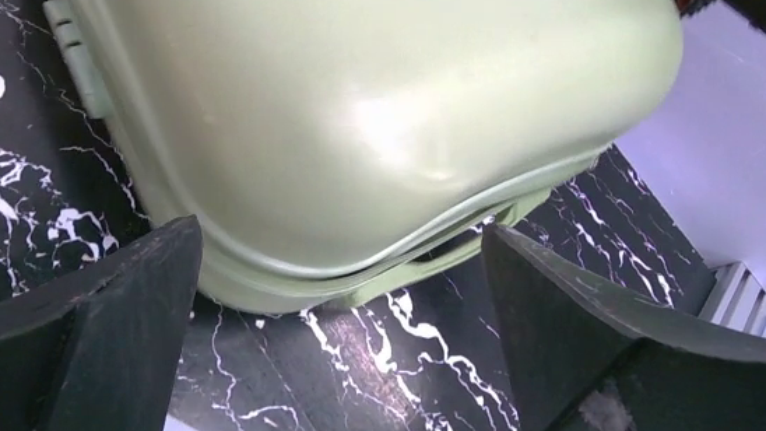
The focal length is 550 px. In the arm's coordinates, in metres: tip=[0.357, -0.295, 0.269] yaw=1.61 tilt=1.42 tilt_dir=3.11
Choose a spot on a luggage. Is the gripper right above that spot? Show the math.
Luggage: at (347, 39)
Going straight down, the gripper lands at: (173, 374)
Gap right in the image ≈ 0.017 m
Gap up in the image ≈ 0.112 m
Image right, in the arm's axes = (cos(yaw), sin(yaw)) = (cos(1.61), sin(1.61)) = (-0.039, 0.999)
Image up, in the arm's axes = (-sin(yaw), cos(yaw)) = (-0.999, -0.039)
Move = gap right × image right + gap up × image up = 0.017 × (-0.039, 0.999) + 0.112 × (-0.999, -0.039) = (-0.113, 0.013) m
Target = tip + move = (0.357, -0.295) + (-0.113, 0.013) = (0.244, -0.282) m
Length of the move = √((-0.113)² + 0.013²) = 0.114 m
Lined up (within 0.02 m)? 0.114 ≥ 0.02, so no
